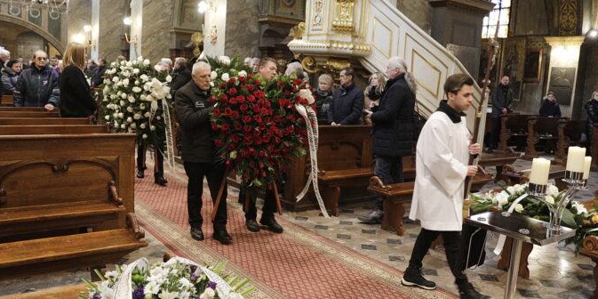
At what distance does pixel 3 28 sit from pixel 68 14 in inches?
147

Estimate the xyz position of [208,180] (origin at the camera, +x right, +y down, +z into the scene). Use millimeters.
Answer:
(-833, 281, 4725)

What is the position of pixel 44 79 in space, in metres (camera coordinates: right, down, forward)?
(-3.27, -0.90, 6.58)

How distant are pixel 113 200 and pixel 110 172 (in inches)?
8.9

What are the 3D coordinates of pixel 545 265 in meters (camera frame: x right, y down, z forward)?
(2.21, 1.04, 4.63)

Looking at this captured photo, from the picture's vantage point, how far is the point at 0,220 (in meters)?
3.39

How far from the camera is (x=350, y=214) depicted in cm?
595

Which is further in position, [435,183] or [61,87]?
[61,87]

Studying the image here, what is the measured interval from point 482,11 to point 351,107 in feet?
17.9

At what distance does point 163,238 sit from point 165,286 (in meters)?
3.33

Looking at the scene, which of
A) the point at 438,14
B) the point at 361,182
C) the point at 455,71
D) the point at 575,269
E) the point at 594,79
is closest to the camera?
the point at 575,269

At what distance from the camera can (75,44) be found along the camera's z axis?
16.7 feet

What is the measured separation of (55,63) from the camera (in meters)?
12.3

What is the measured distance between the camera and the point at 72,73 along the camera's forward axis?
5.14 m

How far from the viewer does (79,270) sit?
13.1 feet

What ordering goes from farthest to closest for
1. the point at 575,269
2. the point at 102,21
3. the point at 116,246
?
the point at 102,21 → the point at 575,269 → the point at 116,246

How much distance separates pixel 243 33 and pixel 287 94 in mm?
8255

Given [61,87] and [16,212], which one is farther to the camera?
[61,87]

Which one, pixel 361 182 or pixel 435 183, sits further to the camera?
pixel 361 182

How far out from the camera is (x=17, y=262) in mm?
3088

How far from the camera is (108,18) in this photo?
18702 mm

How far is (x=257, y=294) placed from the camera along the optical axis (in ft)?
11.8

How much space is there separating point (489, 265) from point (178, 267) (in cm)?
360
